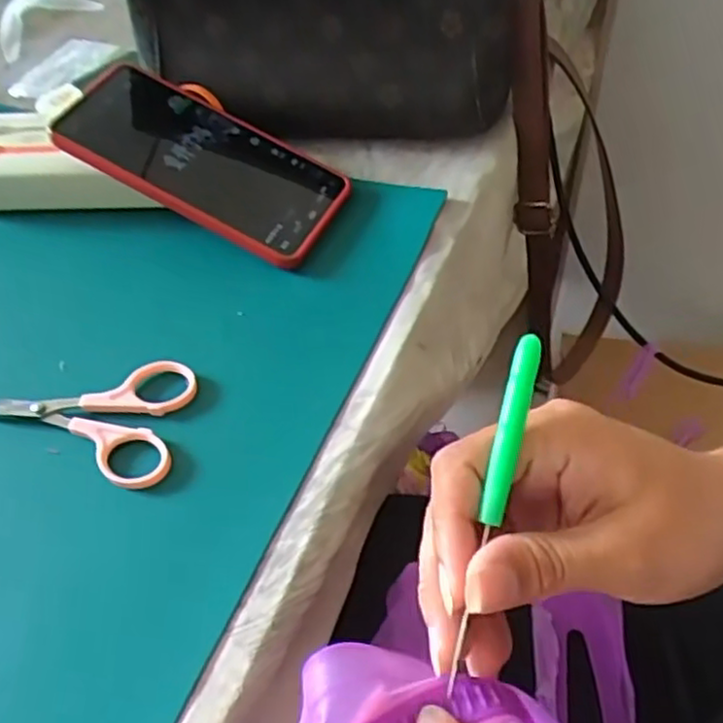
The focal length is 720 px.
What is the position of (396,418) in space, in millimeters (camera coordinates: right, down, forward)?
(17, 27, 344)

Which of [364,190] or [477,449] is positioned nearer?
[477,449]

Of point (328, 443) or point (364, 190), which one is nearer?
point (328, 443)

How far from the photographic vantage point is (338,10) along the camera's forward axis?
417 millimetres

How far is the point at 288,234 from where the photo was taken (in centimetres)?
40.7

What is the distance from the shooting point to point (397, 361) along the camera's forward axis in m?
0.357

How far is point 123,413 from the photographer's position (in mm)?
354

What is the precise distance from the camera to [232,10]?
419 millimetres

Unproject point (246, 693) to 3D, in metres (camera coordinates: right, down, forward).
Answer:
(-0.044, 0.126, 0.275)

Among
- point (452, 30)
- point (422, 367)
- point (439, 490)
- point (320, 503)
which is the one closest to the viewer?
point (439, 490)

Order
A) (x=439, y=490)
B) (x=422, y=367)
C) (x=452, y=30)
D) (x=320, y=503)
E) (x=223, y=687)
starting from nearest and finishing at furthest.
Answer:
(x=439, y=490)
(x=223, y=687)
(x=320, y=503)
(x=422, y=367)
(x=452, y=30)

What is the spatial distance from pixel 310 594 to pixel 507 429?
121mm

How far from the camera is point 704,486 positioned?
0.243 meters

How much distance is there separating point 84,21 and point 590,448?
595 mm

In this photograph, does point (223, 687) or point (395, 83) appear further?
point (395, 83)

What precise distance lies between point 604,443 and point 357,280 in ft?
0.681

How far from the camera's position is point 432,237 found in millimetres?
416

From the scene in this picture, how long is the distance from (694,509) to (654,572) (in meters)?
0.025

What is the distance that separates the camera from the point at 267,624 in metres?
0.289

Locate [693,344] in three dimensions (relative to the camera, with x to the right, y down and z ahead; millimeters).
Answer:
(439, -22, 958)

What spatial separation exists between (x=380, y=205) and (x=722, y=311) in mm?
678

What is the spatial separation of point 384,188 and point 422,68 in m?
0.072

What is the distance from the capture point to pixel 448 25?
0.414 m
